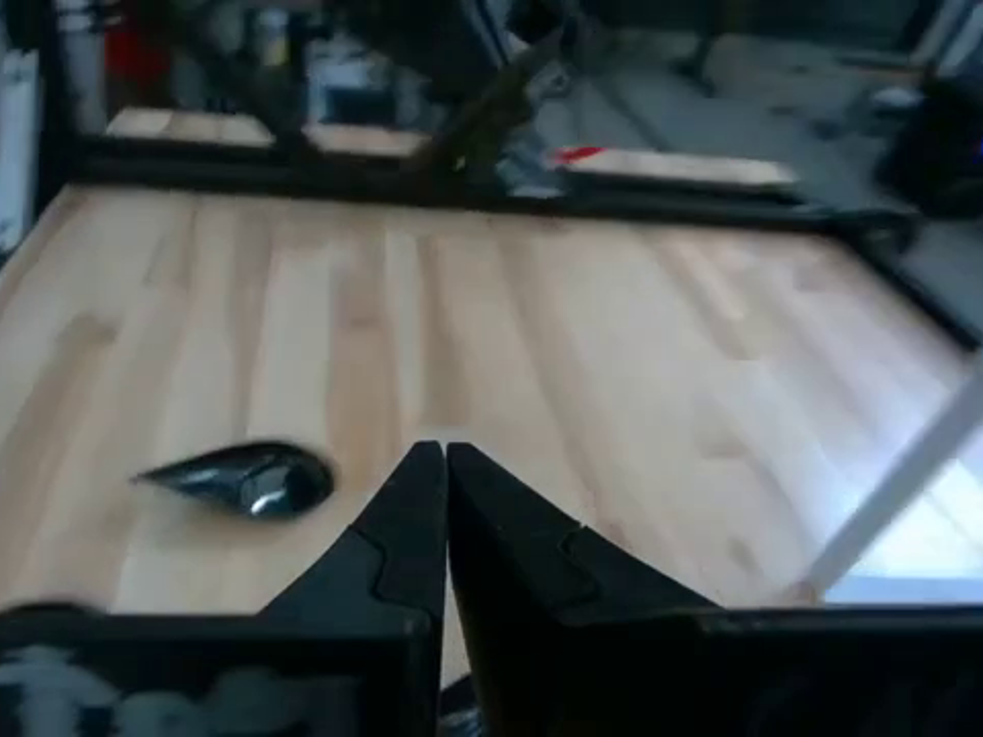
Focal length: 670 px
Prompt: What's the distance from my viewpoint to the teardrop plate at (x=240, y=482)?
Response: 32.4 centimeters

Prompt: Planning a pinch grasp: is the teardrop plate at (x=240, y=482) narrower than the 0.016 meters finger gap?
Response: no

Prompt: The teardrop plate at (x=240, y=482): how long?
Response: 9.2 centimeters

